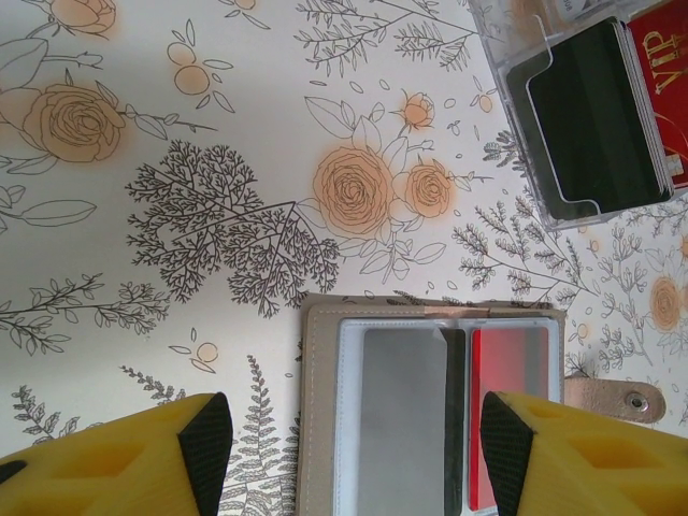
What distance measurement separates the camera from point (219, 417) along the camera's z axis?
87 mm

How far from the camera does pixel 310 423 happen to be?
163mm

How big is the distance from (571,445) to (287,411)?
12.2 cm

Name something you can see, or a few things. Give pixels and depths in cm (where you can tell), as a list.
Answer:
- red card (497,368): 20.6 cm
- clear box (586,108)

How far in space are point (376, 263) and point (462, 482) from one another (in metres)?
0.11

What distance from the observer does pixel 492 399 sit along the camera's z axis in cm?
8.6

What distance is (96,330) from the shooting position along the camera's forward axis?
0.14m

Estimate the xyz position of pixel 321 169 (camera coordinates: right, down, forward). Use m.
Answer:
(-0.011, -0.038, 0.180)

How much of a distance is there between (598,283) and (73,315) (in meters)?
0.28

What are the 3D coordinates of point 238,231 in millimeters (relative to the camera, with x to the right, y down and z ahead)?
(-42, -10, 162)

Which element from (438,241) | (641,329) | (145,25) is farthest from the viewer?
(641,329)

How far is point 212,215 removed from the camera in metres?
0.16

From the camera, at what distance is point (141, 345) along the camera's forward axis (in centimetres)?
14.5

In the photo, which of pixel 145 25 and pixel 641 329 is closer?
pixel 145 25

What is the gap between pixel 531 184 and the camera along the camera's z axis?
0.789 ft

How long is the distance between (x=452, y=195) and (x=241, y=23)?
12.3 cm

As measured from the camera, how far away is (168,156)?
0.15 metres

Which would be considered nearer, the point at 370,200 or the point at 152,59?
the point at 152,59
